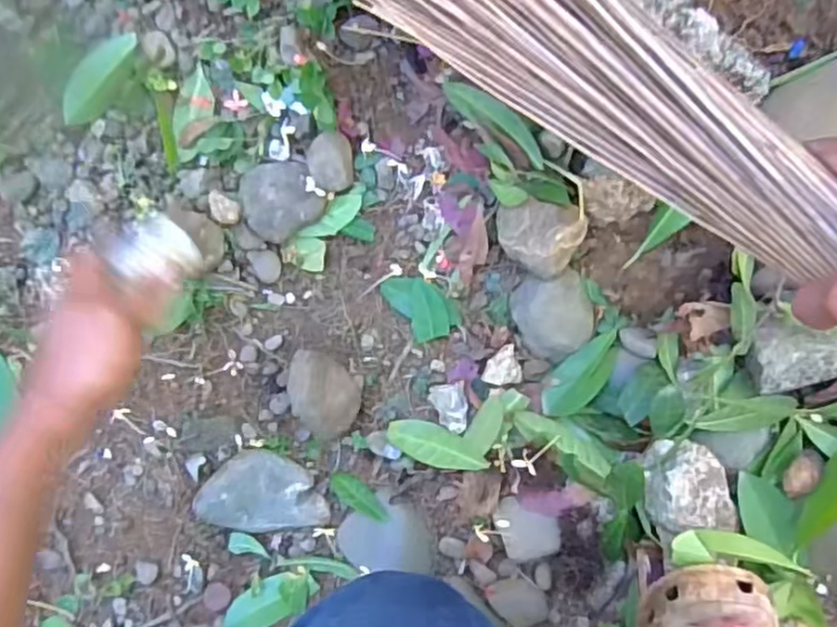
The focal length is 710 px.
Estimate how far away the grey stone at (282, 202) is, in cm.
63.0
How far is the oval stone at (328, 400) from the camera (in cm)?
62.3
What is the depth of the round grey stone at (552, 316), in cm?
58.5
